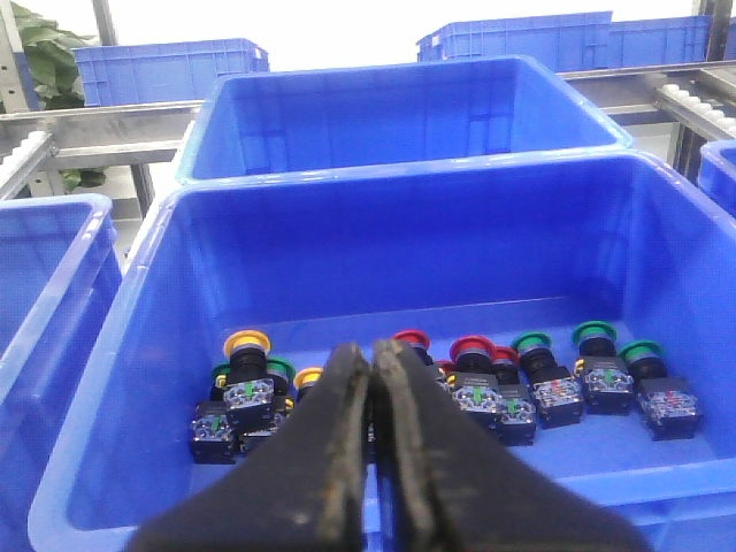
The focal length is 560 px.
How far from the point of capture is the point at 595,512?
0.061 m

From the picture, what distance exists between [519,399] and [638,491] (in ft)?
0.674

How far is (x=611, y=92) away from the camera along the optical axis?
1170mm

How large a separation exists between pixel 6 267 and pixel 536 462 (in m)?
0.474

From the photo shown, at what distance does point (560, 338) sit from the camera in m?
0.533

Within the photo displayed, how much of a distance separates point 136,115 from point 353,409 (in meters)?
1.129

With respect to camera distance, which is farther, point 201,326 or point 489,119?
point 489,119

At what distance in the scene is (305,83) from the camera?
0.762m

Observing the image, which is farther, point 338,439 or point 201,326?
point 201,326

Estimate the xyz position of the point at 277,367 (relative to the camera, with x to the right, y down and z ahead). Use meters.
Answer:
(-0.077, 0.099, 0.478)

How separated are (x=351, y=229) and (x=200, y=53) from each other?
1.100 meters

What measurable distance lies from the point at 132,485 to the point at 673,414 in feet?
1.230

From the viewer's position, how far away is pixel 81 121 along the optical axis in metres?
1.095

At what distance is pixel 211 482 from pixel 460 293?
0.937 ft

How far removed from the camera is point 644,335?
0.509 meters

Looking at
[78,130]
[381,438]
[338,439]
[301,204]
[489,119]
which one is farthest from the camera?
[78,130]

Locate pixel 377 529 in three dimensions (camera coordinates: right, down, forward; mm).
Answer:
(3, 105, 214)

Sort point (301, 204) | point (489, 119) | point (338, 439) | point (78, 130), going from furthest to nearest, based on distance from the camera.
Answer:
point (78, 130) > point (489, 119) > point (301, 204) > point (338, 439)

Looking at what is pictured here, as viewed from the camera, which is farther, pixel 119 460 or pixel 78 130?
pixel 78 130

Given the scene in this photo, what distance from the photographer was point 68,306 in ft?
1.247

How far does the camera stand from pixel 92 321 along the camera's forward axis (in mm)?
406

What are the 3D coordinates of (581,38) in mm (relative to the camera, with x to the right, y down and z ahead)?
(552, -552, 1481)

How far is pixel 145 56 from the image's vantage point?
141.2 centimetres
